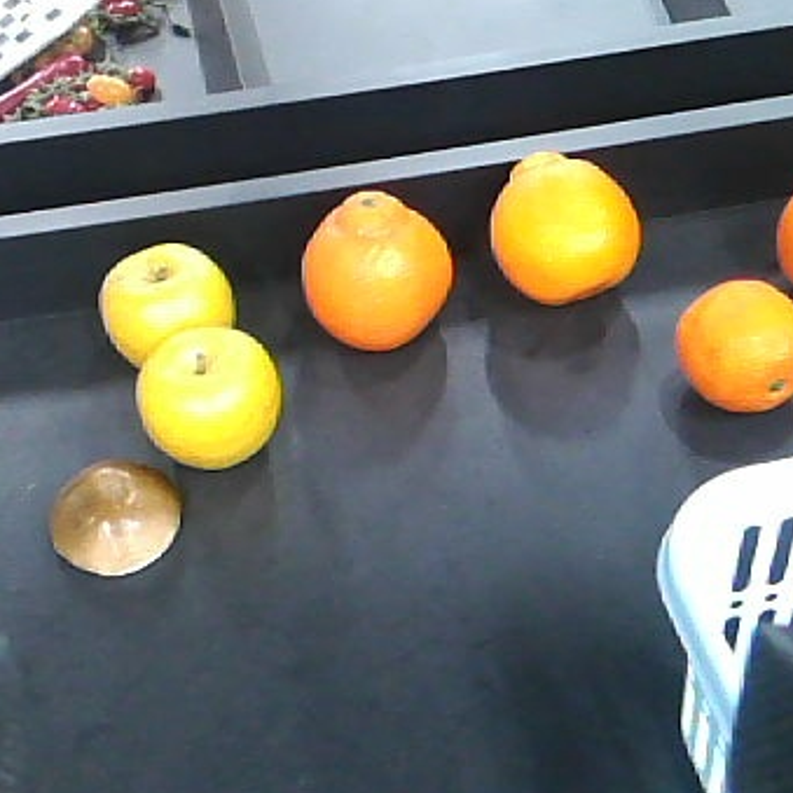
Input: I'm curious how wide the orange near (x=567, y=232) is. In mm, please. Leave out the unit.
Output: 87
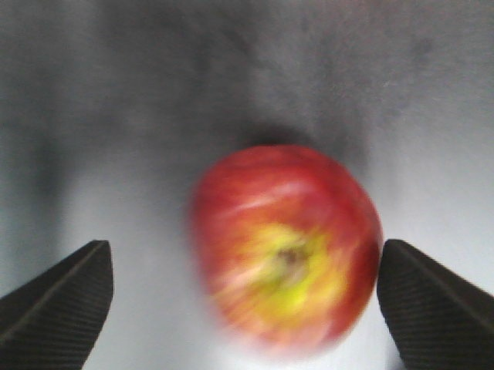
Input: I'm curious how wide the dark red apple is. In mm, please. Leave out the unit.
Output: 60
